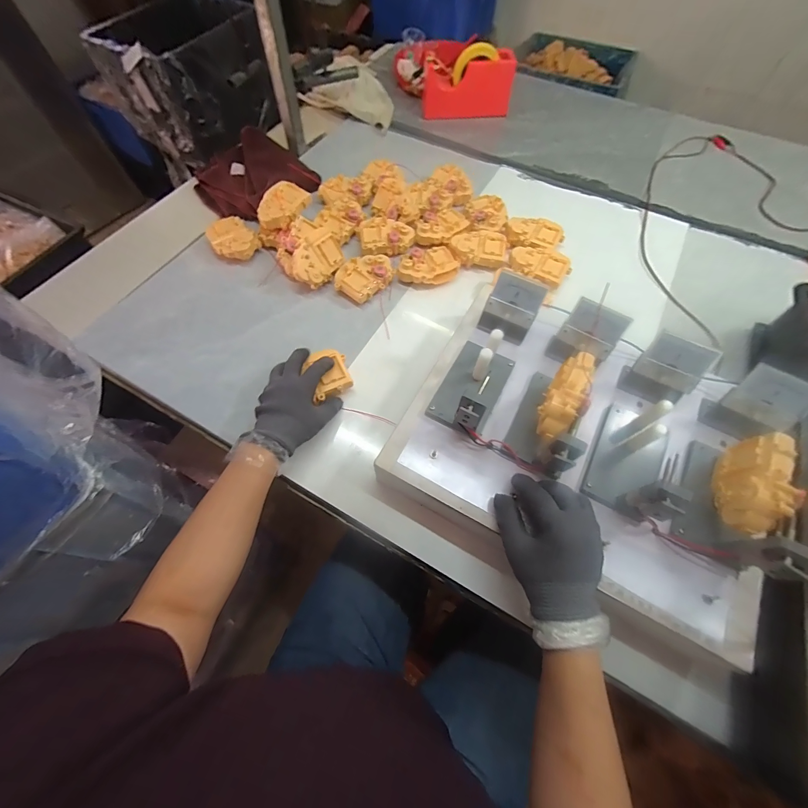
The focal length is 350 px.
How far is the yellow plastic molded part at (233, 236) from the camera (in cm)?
61.9
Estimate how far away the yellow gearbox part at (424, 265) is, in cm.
59.8
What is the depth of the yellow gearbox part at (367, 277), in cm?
58.7
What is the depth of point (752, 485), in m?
0.324
